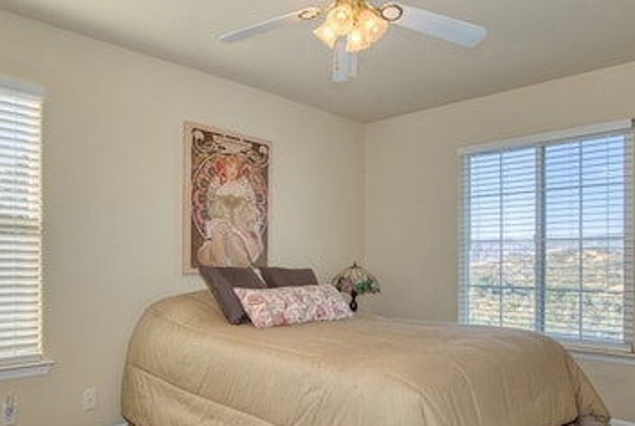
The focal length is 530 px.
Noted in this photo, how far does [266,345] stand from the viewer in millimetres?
2368

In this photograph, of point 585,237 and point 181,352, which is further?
point 585,237

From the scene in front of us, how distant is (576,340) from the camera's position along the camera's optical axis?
3.67 metres

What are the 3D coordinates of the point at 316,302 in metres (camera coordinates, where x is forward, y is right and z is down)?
(3.23, -0.01, 0.56)

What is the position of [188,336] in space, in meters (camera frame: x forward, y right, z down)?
(2.72, -0.69, 0.66)

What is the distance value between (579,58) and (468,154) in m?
1.04

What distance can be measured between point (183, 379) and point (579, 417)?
6.70 feet

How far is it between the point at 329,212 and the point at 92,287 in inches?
85.1

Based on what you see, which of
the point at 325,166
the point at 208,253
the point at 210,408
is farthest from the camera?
the point at 325,166

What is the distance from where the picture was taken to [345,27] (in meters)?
2.20

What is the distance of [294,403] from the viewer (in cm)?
203

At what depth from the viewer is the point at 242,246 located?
12.7 feet

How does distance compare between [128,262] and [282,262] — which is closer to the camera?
[128,262]

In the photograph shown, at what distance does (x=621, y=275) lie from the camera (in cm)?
355

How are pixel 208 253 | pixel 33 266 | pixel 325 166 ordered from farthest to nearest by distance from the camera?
pixel 325 166, pixel 208 253, pixel 33 266

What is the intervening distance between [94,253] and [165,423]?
110 cm

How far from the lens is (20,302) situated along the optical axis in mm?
2776

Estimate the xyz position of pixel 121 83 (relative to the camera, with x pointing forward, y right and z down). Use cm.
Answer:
(330, -121, -78)

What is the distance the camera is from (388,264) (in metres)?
4.74

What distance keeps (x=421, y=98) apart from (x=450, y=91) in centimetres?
25

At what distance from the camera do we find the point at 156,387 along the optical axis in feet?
9.14

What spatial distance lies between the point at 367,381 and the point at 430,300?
2.67 metres
